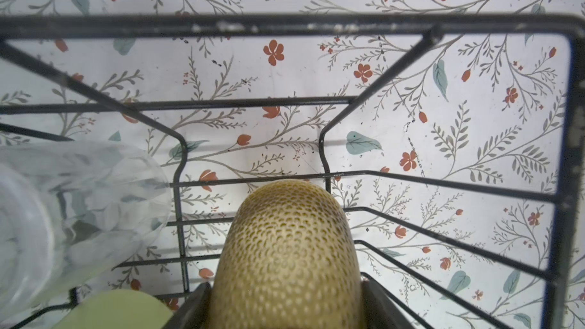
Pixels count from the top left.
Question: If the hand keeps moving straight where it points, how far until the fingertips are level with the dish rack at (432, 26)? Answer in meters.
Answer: 0.007 meters

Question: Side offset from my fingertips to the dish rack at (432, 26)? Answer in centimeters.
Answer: Right 4.0 centimeters

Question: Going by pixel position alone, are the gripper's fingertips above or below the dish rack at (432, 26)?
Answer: Below

